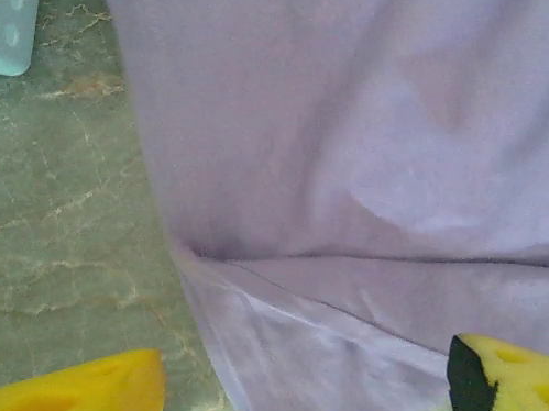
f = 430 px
1. Along the image's horizontal axis, which side of the cloth at (397, 129) do the jaws fall on?
left
2. Suppose the gripper extends 0.08 metres forward. Do the fingertips end up beyond the point level with the cloth at (397, 129)?
no
